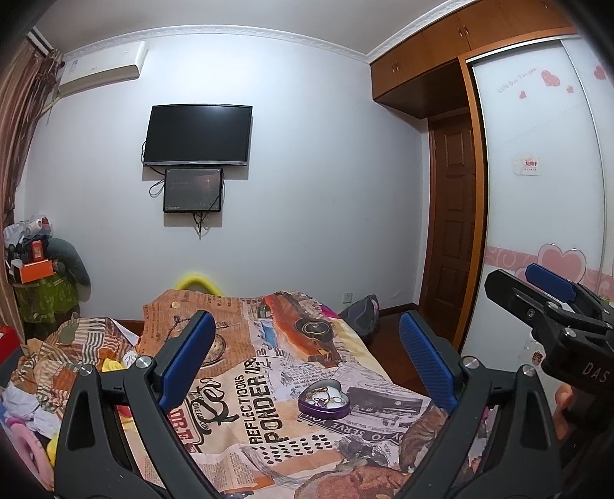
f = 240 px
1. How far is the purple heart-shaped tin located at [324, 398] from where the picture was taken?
About 0.40 m
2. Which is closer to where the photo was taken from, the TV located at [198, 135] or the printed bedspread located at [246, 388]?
The printed bedspread
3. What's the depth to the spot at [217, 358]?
About 0.64 m
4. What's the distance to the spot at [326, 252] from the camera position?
About 1.84 m
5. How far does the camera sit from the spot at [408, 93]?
About 1.51 m
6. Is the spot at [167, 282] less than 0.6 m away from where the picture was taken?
No
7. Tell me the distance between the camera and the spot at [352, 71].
About 1.67 m
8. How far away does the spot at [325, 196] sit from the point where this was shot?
About 1.76 m
